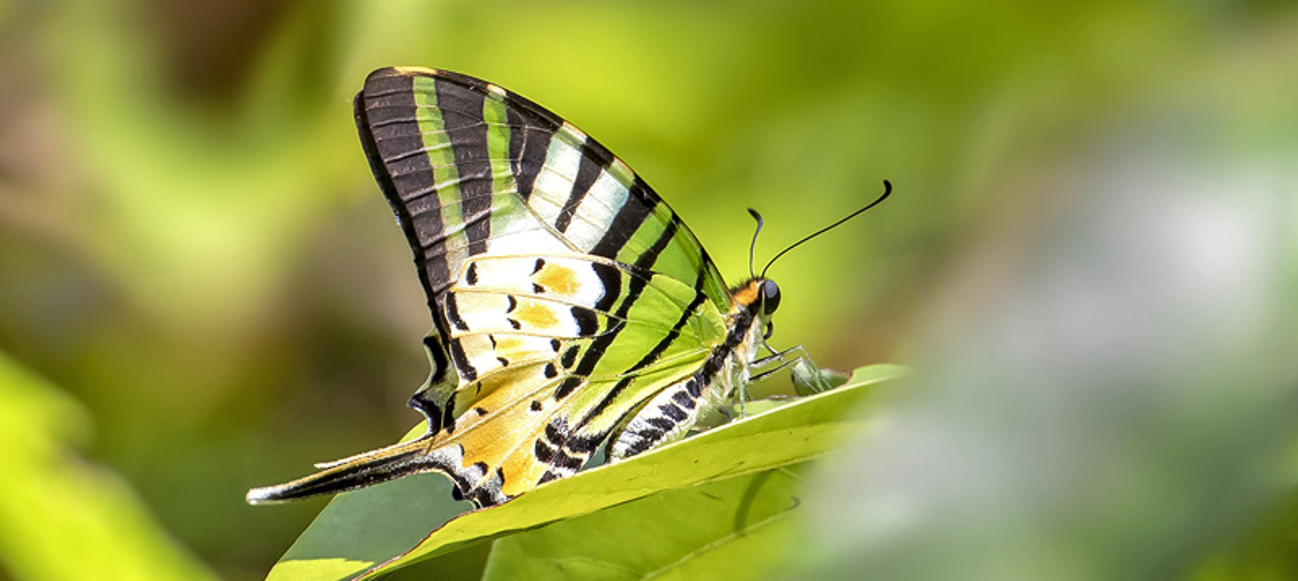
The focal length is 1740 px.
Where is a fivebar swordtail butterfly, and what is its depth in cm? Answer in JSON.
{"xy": [545, 297], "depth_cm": 17.3}
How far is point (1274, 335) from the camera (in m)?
0.085
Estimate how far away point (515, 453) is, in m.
0.171
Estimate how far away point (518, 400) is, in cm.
17.2
